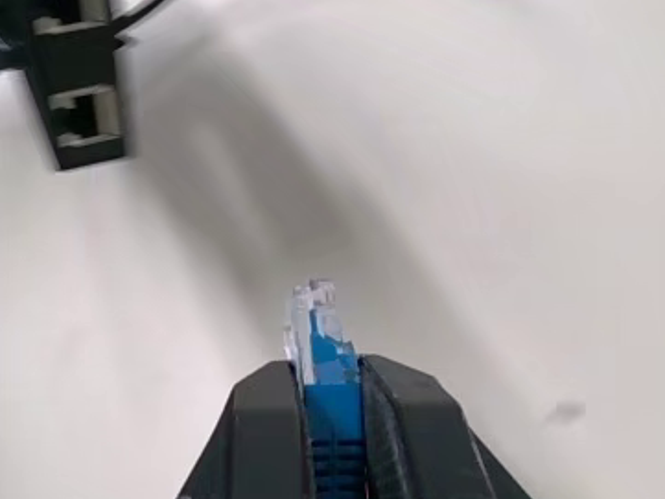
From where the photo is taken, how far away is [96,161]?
17.9 centimetres

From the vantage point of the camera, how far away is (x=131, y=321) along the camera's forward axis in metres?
0.23

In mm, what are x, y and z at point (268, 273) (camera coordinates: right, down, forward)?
(-20, 8, 226)

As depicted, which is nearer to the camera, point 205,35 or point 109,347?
point 109,347

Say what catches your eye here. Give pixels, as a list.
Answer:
- thin bright blue Ethernet cable (334,429)

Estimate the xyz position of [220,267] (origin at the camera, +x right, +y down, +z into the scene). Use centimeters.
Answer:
(-3.7, 0.6, 23.3)

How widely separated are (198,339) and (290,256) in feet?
0.13

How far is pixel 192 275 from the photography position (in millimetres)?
235

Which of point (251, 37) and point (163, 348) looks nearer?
point (163, 348)

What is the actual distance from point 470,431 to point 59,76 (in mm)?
127

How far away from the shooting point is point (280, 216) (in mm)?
240

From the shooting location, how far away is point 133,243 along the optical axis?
0.25m

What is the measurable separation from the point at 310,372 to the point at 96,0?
10.1 centimetres

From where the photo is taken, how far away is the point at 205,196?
0.841 feet

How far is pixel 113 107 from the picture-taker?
0.559 feet

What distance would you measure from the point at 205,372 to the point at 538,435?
0.09 m

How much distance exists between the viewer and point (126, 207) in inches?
10.49
